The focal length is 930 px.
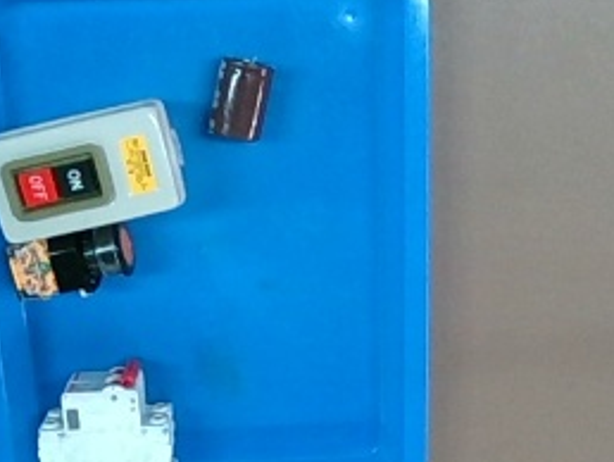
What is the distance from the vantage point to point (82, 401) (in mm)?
528

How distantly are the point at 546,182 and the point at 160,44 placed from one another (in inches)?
9.39

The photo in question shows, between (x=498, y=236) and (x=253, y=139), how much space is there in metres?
0.161

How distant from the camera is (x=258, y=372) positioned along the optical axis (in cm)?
57.0

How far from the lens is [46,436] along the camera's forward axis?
1.734ft

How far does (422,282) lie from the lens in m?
0.535

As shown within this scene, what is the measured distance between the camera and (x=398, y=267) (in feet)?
1.768

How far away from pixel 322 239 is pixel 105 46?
16.7 cm

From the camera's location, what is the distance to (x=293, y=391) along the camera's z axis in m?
0.575

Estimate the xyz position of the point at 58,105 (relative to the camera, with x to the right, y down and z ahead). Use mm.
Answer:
(-142, -71, 526)

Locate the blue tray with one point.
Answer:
(367, 194)

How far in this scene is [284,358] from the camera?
56.9 centimetres

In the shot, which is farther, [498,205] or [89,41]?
[498,205]

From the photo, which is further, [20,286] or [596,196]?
[596,196]

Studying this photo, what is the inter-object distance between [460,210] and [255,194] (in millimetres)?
122

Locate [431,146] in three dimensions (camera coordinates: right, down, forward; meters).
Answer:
(0.072, -0.048, 0.548)

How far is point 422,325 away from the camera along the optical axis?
0.539 metres
